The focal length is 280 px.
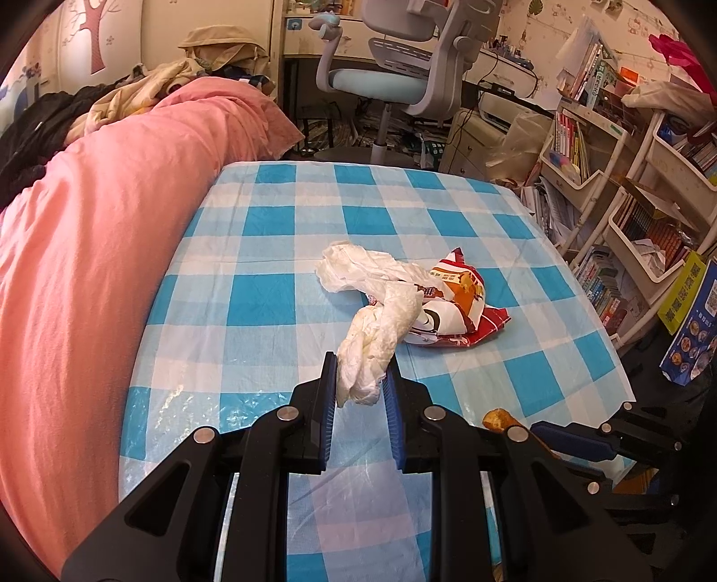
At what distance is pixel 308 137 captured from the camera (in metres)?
1.276

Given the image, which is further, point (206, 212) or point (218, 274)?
point (206, 212)

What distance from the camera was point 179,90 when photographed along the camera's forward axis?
45.0cm

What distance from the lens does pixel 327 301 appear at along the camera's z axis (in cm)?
22.8

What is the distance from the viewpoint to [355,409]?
172 mm

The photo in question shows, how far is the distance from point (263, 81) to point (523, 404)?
0.880 metres

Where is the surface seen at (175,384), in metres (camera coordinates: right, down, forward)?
(-0.128, 0.066, 0.157)

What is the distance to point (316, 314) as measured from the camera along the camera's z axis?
0.715 feet

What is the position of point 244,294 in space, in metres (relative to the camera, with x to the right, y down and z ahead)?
(-0.094, 0.002, 0.219)

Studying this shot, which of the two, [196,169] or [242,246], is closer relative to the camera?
[242,246]

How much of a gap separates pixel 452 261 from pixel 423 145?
53.62 inches

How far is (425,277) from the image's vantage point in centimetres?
21.6

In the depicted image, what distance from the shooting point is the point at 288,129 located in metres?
0.653

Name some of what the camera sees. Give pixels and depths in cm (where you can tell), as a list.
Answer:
- pink bedcover (90, 251)
- crumpled white tissue (372, 345): 10.6 cm
- desk (278, 251): 25.7 cm

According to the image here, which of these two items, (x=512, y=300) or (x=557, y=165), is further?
(x=557, y=165)

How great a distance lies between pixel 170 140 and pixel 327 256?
0.332 metres

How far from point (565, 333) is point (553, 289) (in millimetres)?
67

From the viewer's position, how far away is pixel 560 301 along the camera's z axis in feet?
0.876
